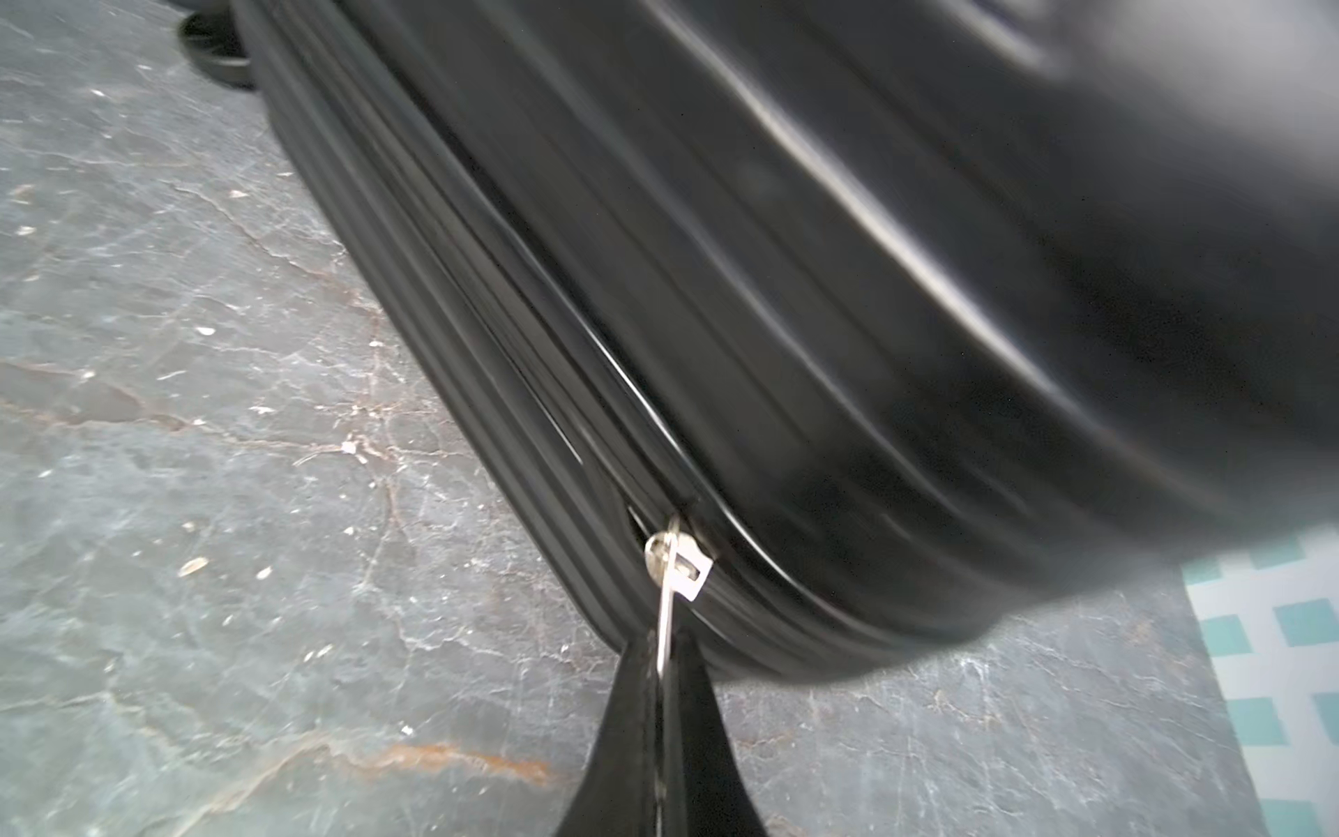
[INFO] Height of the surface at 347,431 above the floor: 0.000m
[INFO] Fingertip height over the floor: 0.100m
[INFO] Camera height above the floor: 0.199m
